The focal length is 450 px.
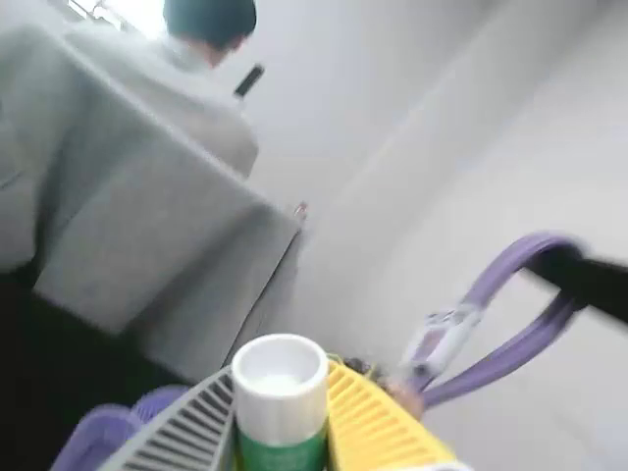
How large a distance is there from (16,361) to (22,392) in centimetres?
3.5

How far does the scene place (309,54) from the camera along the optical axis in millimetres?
1928

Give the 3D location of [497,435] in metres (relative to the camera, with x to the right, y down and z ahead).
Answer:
(0.401, 0.422, 0.929)

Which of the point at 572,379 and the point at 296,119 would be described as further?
the point at 296,119

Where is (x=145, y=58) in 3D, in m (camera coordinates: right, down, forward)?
(-0.263, -0.289, 0.748)

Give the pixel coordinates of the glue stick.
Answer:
[280, 398]

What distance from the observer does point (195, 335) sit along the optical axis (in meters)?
0.648

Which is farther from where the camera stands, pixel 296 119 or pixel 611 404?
pixel 296 119

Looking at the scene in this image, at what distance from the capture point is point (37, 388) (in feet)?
1.300

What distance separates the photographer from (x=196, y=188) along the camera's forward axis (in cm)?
59.8

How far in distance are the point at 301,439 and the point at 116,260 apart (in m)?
0.538

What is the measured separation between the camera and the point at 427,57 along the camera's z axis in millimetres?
1923

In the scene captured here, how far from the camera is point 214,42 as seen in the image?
2.622 ft

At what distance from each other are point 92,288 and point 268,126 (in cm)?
149.6

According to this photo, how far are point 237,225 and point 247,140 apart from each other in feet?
0.865

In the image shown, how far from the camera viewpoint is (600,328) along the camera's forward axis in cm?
88.2

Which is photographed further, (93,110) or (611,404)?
(611,404)

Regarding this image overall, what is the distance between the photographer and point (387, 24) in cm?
190.5
